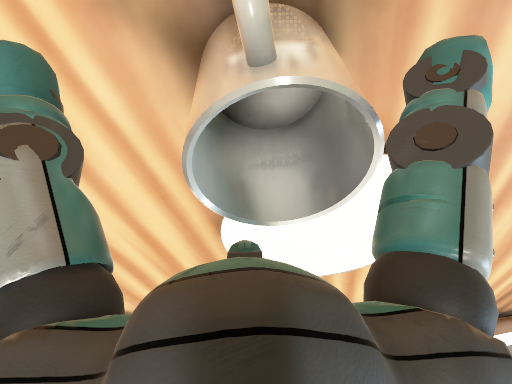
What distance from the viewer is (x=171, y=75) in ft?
0.57

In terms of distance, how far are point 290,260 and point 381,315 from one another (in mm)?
305

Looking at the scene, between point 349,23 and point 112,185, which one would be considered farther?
point 112,185

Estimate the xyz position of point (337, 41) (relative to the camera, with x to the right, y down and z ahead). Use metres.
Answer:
(0.048, -0.088, 0.166)

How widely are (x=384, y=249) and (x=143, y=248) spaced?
0.31 metres

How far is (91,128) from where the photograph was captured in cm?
20.1

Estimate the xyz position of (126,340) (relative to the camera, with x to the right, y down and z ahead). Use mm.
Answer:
(-15, 17, 32)

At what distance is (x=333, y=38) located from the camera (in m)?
0.16

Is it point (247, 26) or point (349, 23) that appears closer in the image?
point (247, 26)

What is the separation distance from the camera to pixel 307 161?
17.2cm

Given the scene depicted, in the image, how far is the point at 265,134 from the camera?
20.0cm

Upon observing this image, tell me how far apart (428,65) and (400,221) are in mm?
56

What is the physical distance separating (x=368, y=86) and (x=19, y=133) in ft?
0.62

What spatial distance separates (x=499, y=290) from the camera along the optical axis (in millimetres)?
511

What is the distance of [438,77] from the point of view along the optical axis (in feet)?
0.27

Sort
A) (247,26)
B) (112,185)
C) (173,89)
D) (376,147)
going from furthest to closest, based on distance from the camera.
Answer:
(112,185)
(173,89)
(376,147)
(247,26)

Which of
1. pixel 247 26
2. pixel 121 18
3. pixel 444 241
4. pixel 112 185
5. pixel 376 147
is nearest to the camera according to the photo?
pixel 444 241

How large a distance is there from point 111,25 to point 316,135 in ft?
0.43

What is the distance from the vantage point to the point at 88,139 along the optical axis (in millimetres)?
208

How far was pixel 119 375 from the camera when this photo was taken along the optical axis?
1.17 inches

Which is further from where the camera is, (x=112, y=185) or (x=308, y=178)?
(x=112, y=185)

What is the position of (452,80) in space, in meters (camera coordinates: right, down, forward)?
(0.055, -0.031, 0.079)

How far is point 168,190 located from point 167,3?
5.87 inches
